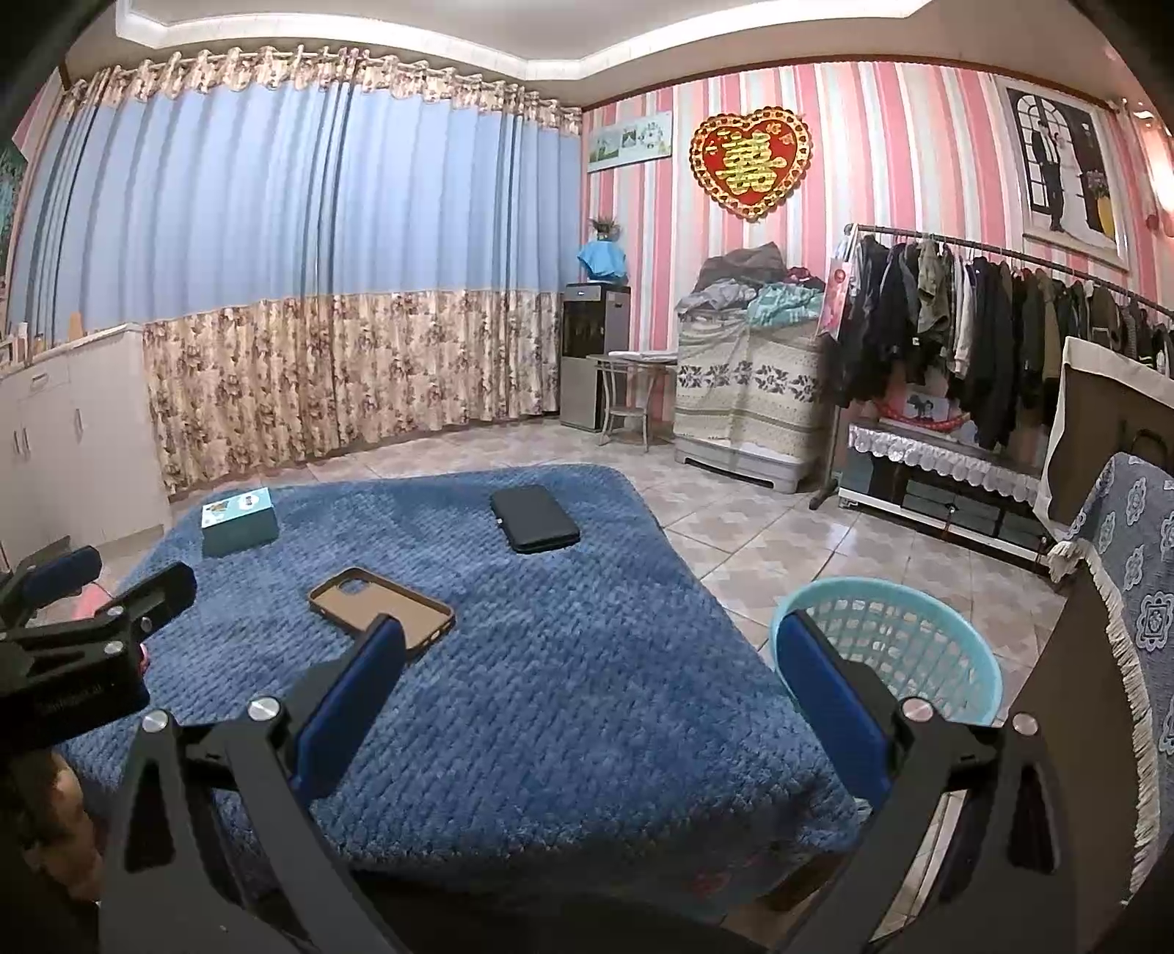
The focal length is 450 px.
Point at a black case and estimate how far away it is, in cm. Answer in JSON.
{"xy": [534, 518], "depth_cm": 55.1}
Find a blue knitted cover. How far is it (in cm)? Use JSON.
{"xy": [588, 720], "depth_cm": 28.6}
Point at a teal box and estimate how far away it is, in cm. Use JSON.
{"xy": [241, 522], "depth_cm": 44.6}
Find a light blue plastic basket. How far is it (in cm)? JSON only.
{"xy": [892, 646], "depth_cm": 41.3}
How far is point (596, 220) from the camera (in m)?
2.854
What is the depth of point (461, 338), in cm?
278.1
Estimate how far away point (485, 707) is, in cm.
29.1
